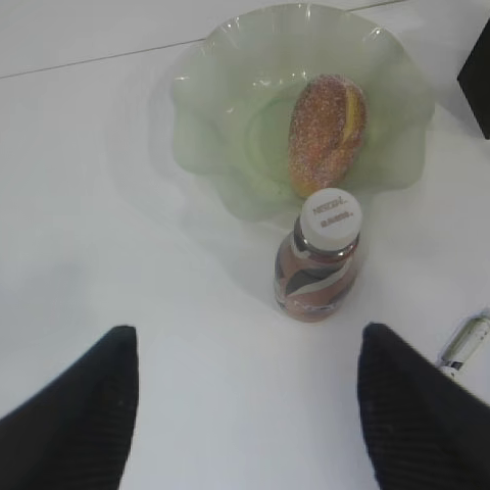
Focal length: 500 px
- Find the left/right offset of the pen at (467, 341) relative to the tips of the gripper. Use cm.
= right by 17.0
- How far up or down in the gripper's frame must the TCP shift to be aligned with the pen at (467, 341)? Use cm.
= down by 14.7
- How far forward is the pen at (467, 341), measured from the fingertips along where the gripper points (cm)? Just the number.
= 23.0
